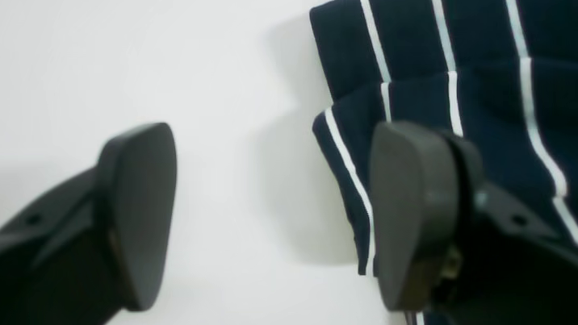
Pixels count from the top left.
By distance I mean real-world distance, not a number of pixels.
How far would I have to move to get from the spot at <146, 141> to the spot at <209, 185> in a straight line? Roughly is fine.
approx. 143 mm
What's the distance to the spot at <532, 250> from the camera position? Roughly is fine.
approx. 69 mm
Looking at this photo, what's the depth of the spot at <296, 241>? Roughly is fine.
approx. 228 mm
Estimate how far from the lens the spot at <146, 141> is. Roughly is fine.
approx. 101 mm
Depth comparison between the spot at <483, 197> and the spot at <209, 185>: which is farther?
the spot at <209, 185>
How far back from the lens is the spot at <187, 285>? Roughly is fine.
approx. 260 mm
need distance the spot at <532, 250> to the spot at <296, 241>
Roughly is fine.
approx. 164 mm
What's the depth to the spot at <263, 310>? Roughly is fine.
approx. 243 mm
